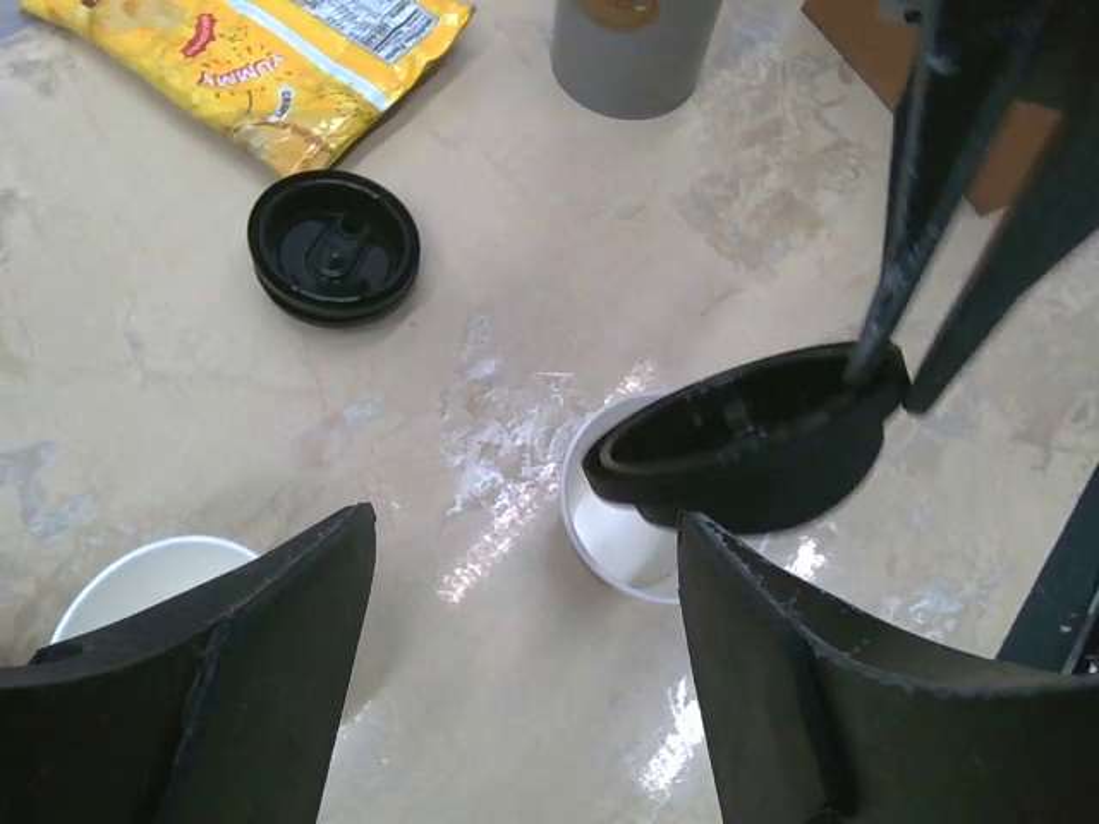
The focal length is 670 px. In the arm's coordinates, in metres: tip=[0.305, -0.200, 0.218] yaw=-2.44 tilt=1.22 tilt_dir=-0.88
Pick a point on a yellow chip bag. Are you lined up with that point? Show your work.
Yellow chip bag: pixel (292, 78)
Going straight down, the gripper lands at: (526, 616)
Gap right in the picture ~ -0.149 m
Gap up in the picture ~ 0.315 m
Picture right, in the arm's axes = (cos(yaw), sin(yaw)) = (cos(-2.44), sin(-2.44)) = (-0.764, -0.645)
Picture up, in the arm's axes = (-sin(yaw), cos(yaw)) = (0.645, -0.764)
Move = gap right * picture right + gap up * picture up = -0.149 * (-0.764, -0.645) + 0.315 * (0.645, -0.764) = (0.317, -0.145) m
Goal = tip + move = (0.305, -0.200) + (0.317, -0.145) = (0.622, -0.345) m
Length of the move = sqrt(0.317**2 + (-0.145)**2) = 0.349 m
Lined up (within 0.02 m)? 0.349 >= 0.02, so no
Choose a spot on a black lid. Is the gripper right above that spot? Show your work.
Black lid: pixel (333, 241)
Going straight down, the gripper lands at: (526, 616)
Gap right in the picture ~ -0.112 m
Gap up in the picture ~ 0.201 m
Picture right, in the arm's axes = (cos(yaw), sin(yaw)) = (cos(-2.44), sin(-2.44)) = (-0.764, -0.645)
Picture up, in the arm's axes = (-sin(yaw), cos(yaw)) = (0.645, -0.764)
Move = gap right * picture right + gap up * picture up = -0.112 * (-0.764, -0.645) + 0.201 * (0.645, -0.764) = (0.215, -0.081) m
Goal = tip + move = (0.305, -0.200) + (0.215, -0.081) = (0.520, -0.281) m
Length of the move = sqrt(0.215**2 + (-0.081)**2) = 0.230 m
Lined up (within 0.02 m)? 0.230 >= 0.02, so no
